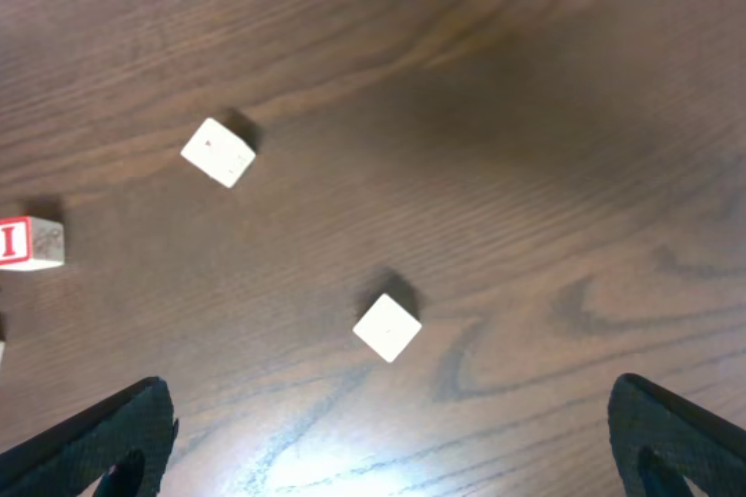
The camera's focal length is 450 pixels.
Prompt: Putting the pale block near (x=386, y=329) into the spot the numbered block near (x=24, y=240) currently occupies means moving it which way in the image, right or left?
(A) right (B) left
Response: B

Prompt: Turn the photo upside down with a half-turn. Is the pale block near (x=386, y=329) then to the left or right of the numbered block near (x=24, y=240)?
(A) right (B) left
Response: B

Prompt: With y measured upward from the image's bottom edge, which of the numbered block near (x=24, y=240) or the pale block near (x=386, y=329) comes first when sorting by y ascending?
(A) the pale block (B) the numbered block
Response: A

